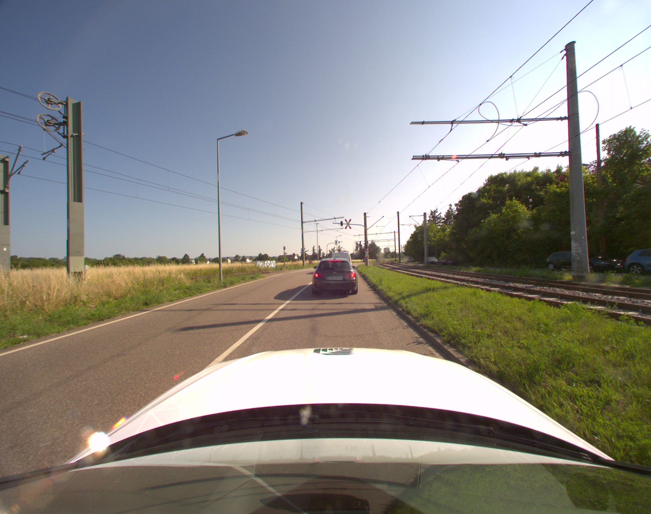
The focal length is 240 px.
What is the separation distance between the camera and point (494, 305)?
4.95 meters

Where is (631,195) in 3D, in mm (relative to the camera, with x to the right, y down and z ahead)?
(19153, -3773, 15468)

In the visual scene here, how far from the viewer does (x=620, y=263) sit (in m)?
14.9

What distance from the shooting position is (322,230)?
38427 millimetres

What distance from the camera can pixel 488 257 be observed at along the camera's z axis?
2958 centimetres

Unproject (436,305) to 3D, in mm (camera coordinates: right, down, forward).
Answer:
(2425, 1126, 5566)

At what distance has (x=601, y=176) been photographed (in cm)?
1709

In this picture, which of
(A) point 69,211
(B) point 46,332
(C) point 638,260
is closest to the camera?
(B) point 46,332

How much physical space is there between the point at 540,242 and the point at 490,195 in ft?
43.1

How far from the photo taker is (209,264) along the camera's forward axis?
1000 inches

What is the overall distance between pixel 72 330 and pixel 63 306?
5.35 ft

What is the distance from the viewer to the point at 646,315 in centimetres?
513

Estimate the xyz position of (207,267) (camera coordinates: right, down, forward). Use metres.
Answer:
(-11.75, 1.15, 23.29)

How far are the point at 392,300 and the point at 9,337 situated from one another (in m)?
8.64

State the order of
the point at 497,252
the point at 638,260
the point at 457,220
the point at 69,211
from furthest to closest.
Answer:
the point at 457,220
the point at 497,252
the point at 638,260
the point at 69,211

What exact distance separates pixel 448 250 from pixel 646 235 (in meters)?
26.9

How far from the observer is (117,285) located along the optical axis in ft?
28.8

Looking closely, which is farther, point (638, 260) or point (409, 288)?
point (638, 260)

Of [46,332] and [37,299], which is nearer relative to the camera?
[46,332]

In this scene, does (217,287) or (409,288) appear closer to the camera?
(409,288)

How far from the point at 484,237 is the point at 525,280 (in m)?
16.8

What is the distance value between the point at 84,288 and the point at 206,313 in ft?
14.2

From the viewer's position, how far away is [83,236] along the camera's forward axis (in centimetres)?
899
